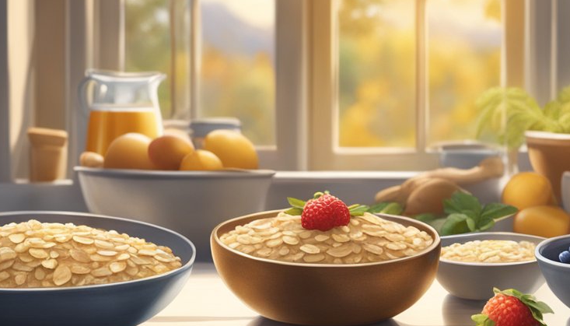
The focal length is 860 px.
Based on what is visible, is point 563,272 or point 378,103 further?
point 378,103

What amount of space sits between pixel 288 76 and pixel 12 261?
1361 mm

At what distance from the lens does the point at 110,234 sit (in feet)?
3.09

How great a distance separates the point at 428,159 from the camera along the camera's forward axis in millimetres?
2233

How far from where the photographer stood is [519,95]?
1939mm

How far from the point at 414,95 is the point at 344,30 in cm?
25

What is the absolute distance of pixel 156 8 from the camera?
2160 millimetres

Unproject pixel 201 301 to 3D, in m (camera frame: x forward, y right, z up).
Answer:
(1.06, -0.10, -0.17)

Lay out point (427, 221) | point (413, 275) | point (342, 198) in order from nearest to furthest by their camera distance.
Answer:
point (413, 275) → point (427, 221) → point (342, 198)

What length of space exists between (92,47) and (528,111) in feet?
3.42

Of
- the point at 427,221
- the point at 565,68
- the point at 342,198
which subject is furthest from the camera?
the point at 565,68

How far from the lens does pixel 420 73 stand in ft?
7.27

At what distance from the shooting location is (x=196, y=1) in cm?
217

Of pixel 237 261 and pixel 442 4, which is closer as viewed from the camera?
pixel 237 261

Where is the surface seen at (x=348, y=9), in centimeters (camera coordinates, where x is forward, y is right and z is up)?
(222, 16, 40)

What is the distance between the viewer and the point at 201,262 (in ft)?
4.52

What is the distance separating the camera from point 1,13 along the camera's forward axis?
1.71 m

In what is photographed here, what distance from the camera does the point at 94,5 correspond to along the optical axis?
2133mm

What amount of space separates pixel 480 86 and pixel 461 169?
0.54 m

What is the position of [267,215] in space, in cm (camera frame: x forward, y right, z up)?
(106, -2, -6)

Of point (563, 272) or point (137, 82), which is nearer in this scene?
point (563, 272)

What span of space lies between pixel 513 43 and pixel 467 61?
125 mm

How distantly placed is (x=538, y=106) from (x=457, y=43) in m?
0.29
